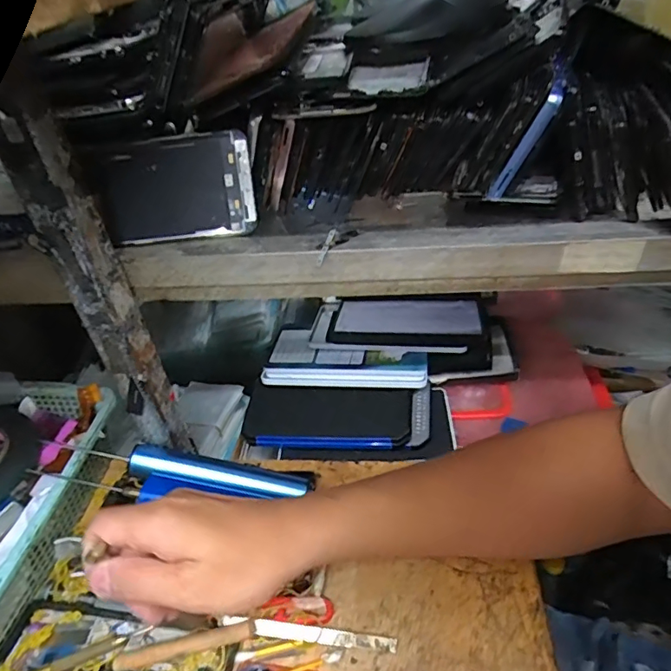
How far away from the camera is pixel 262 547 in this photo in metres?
0.285

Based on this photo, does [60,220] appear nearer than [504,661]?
Yes

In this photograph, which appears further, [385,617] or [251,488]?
[251,488]

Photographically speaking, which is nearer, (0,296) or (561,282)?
(561,282)

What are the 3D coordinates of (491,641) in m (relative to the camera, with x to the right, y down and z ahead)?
(0.108, 0.211, 0.348)

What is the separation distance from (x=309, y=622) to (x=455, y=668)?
103mm

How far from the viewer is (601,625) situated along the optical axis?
18.26 inches

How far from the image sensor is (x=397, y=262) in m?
0.341

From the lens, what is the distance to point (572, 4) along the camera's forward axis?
0.380 meters

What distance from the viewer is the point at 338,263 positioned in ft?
1.137

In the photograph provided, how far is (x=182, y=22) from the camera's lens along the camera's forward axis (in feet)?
1.034

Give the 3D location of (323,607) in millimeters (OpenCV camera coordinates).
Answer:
(-9, 200, 372)

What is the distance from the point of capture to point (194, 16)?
1.032ft

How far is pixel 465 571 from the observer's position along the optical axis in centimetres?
38.7

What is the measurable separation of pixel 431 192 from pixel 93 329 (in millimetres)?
269

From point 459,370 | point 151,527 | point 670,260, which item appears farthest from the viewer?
point 459,370

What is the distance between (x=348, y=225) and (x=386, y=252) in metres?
0.044

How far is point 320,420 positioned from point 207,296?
0.222m

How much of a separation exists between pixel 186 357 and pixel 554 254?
56.7 centimetres

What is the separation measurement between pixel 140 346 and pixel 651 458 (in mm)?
353

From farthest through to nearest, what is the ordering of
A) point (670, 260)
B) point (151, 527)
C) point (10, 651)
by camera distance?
1. point (10, 651)
2. point (670, 260)
3. point (151, 527)

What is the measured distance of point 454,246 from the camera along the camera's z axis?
0.331 metres

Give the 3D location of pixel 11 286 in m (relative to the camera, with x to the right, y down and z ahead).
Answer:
(-0.247, -0.037, 0.385)
